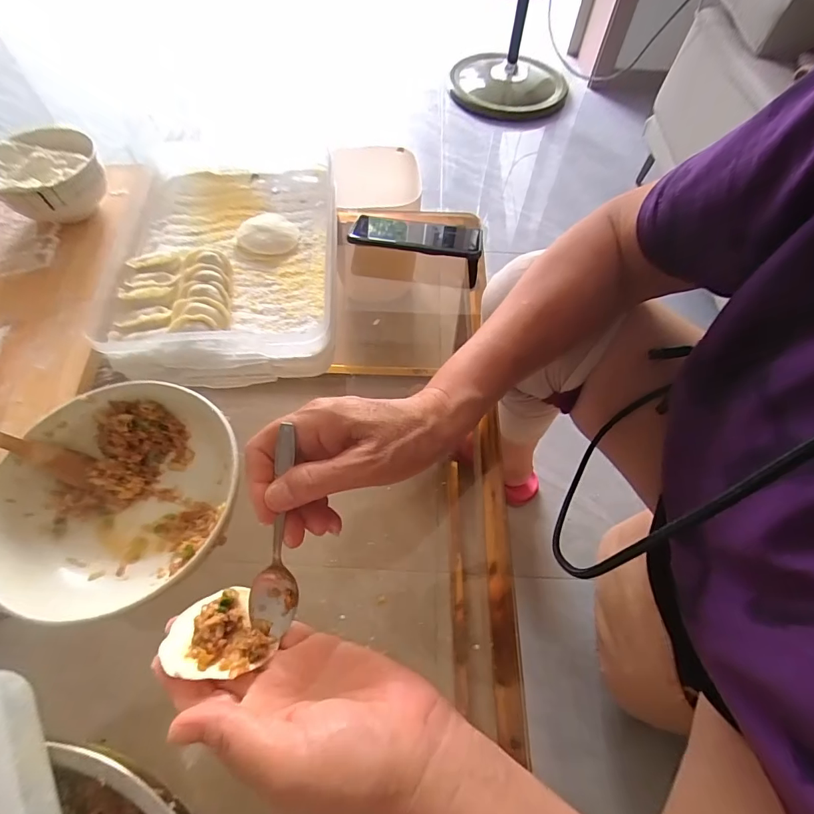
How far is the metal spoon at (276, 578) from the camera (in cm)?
25.1
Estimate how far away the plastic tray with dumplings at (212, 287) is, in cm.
47.0
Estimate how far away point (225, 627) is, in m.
0.24
